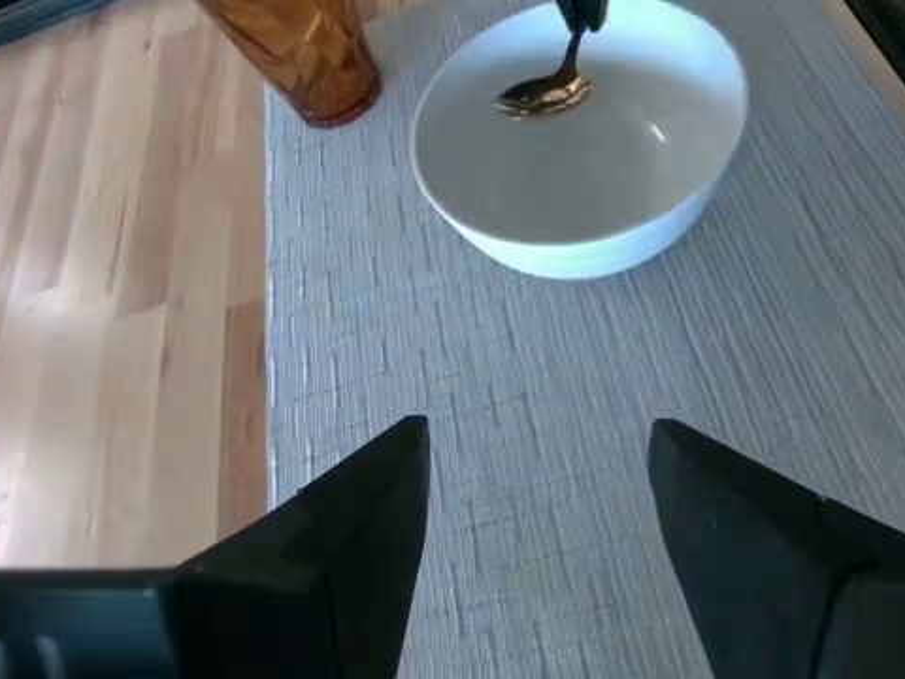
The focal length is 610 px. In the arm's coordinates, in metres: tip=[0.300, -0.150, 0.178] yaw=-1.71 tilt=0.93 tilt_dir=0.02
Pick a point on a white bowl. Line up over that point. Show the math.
White bowl: at (643, 180)
Spot straight below the gripper: (610, 607)
Error right in the image ~ 0.042 m
Error up in the image ~ 0.213 m
Image right, in the arm's axes = (cos(yaw), sin(yaw)) = (cos(-1.71), sin(-1.71)) = (-0.139, -0.990)
Image up, in the arm's axes = (-sin(yaw), cos(yaw)) = (0.990, -0.139)
Move = error right * image right + error up * image up = 0.042 * (-0.139, -0.990) + 0.213 * (0.990, -0.139) = (0.205, -0.071) m
Target = tip + move = (0.300, -0.150) + (0.205, -0.071) = (0.505, -0.221) m
Length of the move = sqrt(0.205**2 + (-0.071)**2) = 0.217 m
Already lined up (within 0.02 m)? 0.217 >= 0.02, so no
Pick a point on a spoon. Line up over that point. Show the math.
Spoon: at (545, 93)
Spot straight below the gripper: (610, 607)
Error right in the image ~ -0.004 m
Error up in the image ~ 0.248 m
Image right, in the arm's axes = (cos(yaw), sin(yaw)) = (cos(-1.71), sin(-1.71)) = (-0.139, -0.990)
Image up, in the arm's axes = (-sin(yaw), cos(yaw)) = (0.990, -0.139)
Move = error right * image right + error up * image up = -0.004 * (-0.139, -0.990) + 0.248 * (0.990, -0.139) = (0.246, -0.031) m
Target = tip + move = (0.300, -0.150) + (0.246, -0.031) = (0.546, -0.181) m
Length of the move = sqrt(0.246**2 + (-0.031)**2) = 0.248 m
Already lined up (within 0.02 m)? 0.248 >= 0.02, so no
